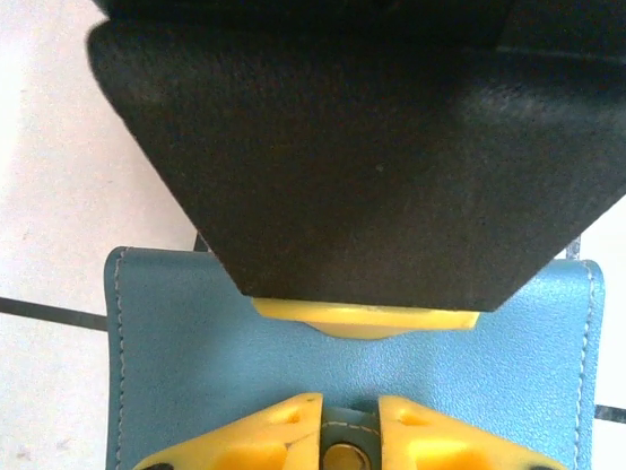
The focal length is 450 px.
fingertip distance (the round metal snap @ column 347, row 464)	9mm
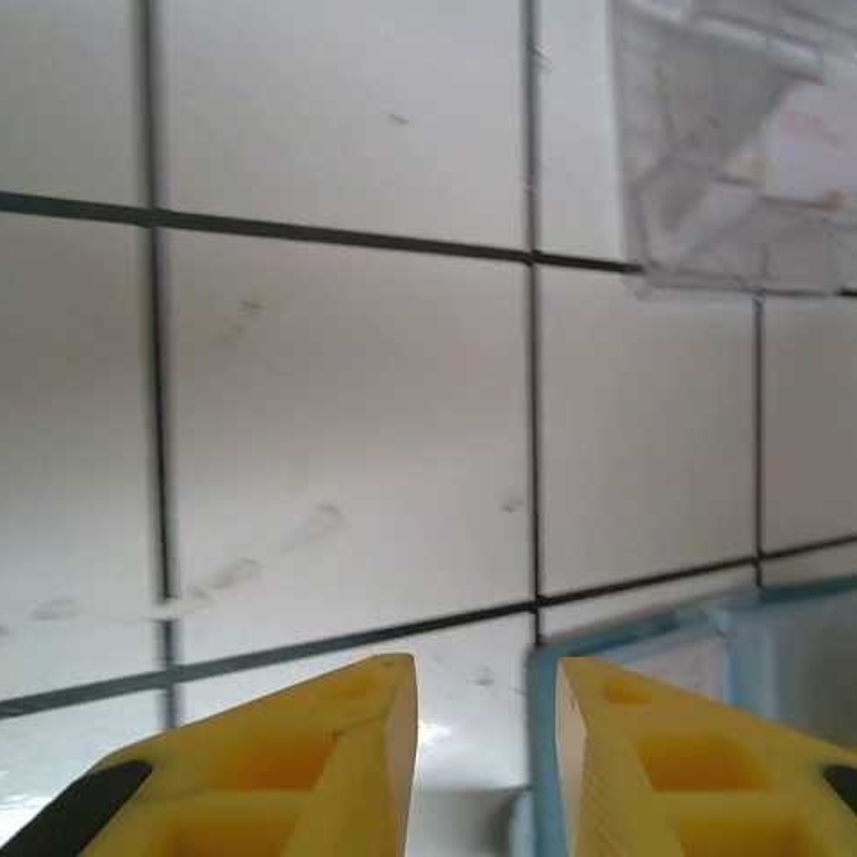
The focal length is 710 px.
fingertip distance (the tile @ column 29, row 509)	104mm
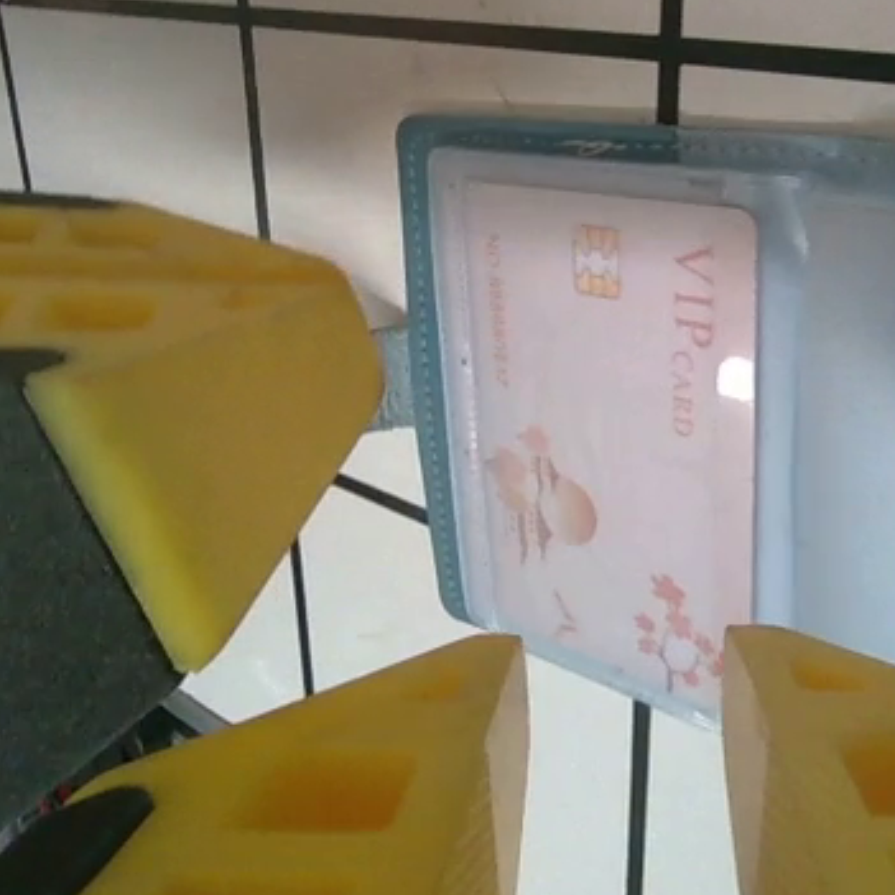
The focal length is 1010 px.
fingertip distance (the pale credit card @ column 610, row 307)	77mm
